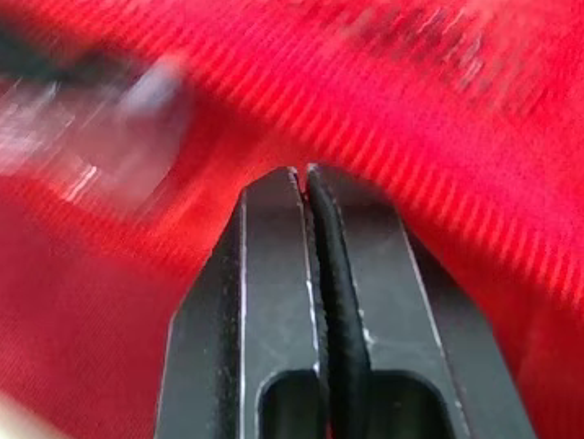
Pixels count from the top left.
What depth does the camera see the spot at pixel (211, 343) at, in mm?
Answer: The camera is 64mm from the spot at pixel (211, 343).
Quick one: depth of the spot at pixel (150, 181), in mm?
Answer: Maybe 117mm.
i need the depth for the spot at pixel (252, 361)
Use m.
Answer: It's roughly 0.060m from the lens.
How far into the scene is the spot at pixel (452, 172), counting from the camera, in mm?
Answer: The spot at pixel (452, 172) sits about 81mm away.
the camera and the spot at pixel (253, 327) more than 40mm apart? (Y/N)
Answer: Y
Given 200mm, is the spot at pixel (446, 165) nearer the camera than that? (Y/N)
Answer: Y
